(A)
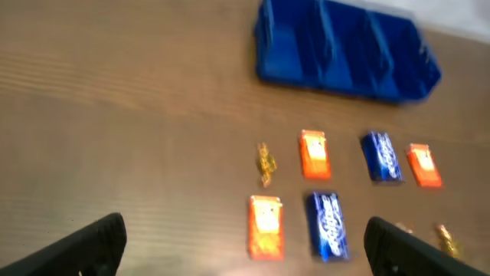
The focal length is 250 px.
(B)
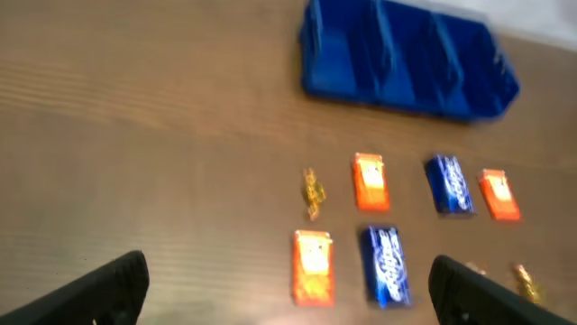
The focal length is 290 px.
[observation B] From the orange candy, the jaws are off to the left as seen in the photo.
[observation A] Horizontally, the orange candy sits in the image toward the right.
